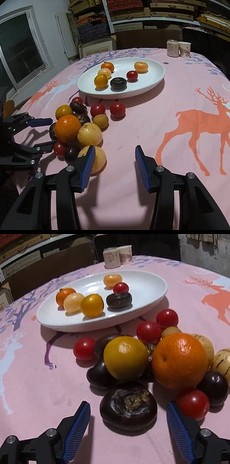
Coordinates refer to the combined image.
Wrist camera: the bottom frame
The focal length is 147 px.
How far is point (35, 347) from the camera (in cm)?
21.3
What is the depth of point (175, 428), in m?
0.093
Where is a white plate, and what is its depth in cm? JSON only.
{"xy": [150, 282], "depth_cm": 28.1}
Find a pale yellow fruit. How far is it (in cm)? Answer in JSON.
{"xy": [73, 302], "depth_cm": 23.0}
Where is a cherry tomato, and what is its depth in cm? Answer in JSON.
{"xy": [120, 287], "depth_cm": 25.4}
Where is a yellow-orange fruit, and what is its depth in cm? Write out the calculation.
Position in the image: (126, 358)
Endpoints: (117, 336), (135, 378)
Size in the image = sqrt((135 - 117)^2 + (378 - 336)^2) = 46 px
True size: about 3.7 cm
Depth = focal length * true size / size in the image = 147 * 3.7 / 46 = 11.8 cm
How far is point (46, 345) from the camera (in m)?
0.210
